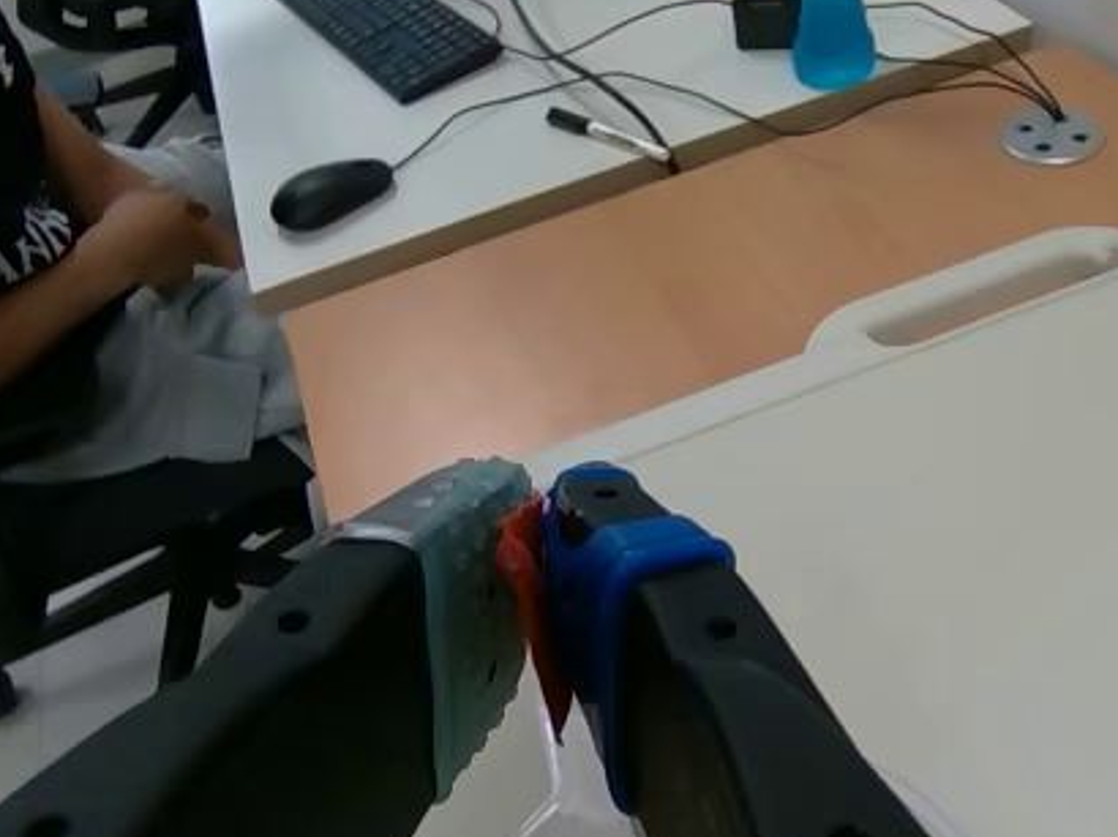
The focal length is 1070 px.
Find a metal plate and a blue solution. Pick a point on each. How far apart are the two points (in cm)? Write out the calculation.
Metal plate: at (1043, 143), depth ≈ 78.6 cm
Blue solution: at (835, 47), depth ≈ 85.8 cm
Offset across the image ≈ 17.2 cm
Depth offset = 85.8 - 78.6 = 7.2 cm
Total distance = √(offset across the image² + depth offset²) = √(17.2² + 7.2²) = 18.6 cm
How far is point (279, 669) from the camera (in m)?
0.082
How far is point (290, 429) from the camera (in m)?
1.071
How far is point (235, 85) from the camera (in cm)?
103.6
